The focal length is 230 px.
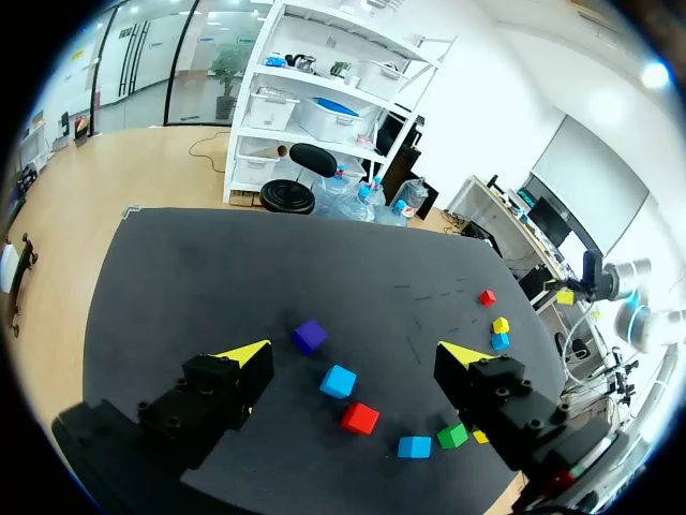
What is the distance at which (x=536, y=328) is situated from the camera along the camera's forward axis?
0.579 meters

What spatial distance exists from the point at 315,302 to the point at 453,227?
268.2 cm

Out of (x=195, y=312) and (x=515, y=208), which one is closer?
(x=195, y=312)

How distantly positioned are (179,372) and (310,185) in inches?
55.15

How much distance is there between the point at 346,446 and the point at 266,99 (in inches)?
56.83

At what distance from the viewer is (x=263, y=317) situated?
0.274 m

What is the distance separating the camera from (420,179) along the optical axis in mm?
2001

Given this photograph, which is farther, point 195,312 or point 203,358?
point 195,312

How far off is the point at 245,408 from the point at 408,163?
2004 mm

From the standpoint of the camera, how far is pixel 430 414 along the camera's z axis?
0.869 ft

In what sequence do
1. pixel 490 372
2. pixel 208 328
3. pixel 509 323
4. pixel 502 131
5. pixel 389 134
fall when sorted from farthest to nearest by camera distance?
pixel 502 131, pixel 389 134, pixel 509 323, pixel 208 328, pixel 490 372

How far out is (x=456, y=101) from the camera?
5.600ft

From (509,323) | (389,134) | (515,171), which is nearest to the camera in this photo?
(509,323)

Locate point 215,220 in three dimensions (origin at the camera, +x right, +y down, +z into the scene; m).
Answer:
(-0.243, -0.074, 0.341)

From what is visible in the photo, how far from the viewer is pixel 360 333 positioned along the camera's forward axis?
321 millimetres

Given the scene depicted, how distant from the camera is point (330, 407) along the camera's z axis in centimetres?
23.1

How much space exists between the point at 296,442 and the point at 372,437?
0.313ft

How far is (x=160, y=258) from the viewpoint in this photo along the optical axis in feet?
0.808

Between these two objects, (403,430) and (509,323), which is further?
(509,323)

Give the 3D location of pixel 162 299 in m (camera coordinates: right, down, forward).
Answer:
(-0.251, 0.049, 0.214)

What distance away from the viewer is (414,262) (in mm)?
501

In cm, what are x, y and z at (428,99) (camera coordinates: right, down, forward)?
(72.2, -157.7, 167.9)

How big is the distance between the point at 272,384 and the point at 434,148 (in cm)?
253.4
